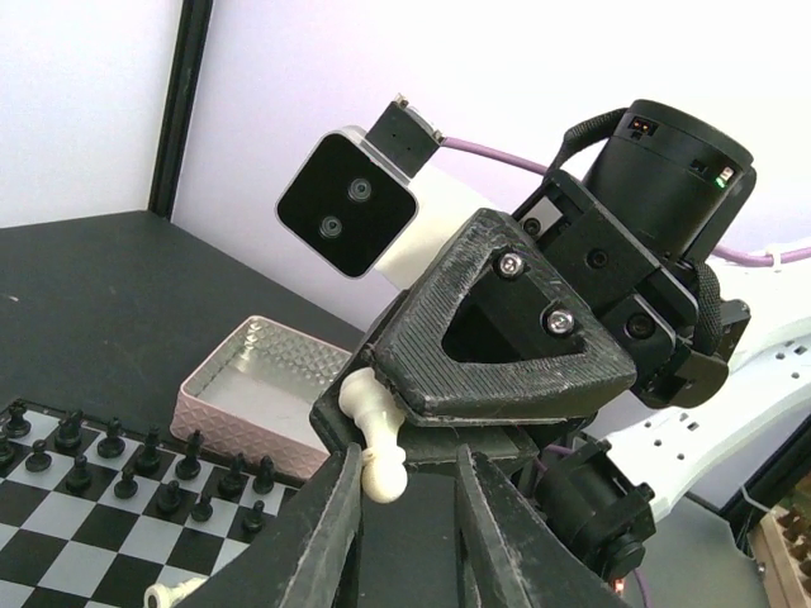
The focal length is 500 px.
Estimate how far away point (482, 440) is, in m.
0.13
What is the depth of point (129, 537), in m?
0.34
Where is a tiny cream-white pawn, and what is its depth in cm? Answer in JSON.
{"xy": [364, 399], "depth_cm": 9.7}
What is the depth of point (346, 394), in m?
0.10
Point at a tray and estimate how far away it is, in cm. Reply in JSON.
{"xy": [249, 398], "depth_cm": 52.7}
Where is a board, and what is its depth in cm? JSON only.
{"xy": [89, 550], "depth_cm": 32.4}
